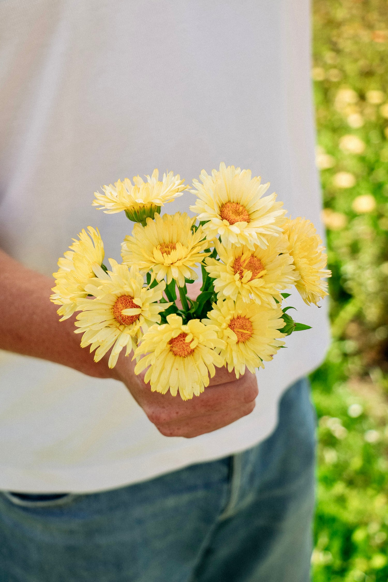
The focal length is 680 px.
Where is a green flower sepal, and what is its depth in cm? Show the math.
Location: (142, 213)
Edge pixels: (126, 216), (160, 209)
Size in pixels = sqrt((160 - 126)**2 + (216 - 209)**2) = 35 px
True size ~ 2.4 cm
Depth = focal length * true size / size in pixels = 680 * 2.4 / 35 = 46.6 cm
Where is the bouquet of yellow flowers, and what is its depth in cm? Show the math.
Location: (171, 261)
Edge pixels: (57, 312), (323, 249)
Size in pixels = sqrt((323 - 57)**2 + (312 - 249)**2) = 273 px
True size ~ 18.7 cm
Depth = focal length * true size / size in pixels = 680 * 18.7 / 273 = 46.6 cm
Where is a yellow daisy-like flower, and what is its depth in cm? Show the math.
Location: (118, 311)
Edge pixels: (91, 351), (141, 276)
Size in pixels = sqrt((141 - 91)**2 + (351 - 276)**2) = 90 px
True size ~ 6.1 cm
Depth = focal length * true size / size in pixels = 680 * 6.1 / 90 = 46.1 cm
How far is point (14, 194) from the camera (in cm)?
70.2
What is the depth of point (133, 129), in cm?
69.7
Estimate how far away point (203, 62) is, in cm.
71.0
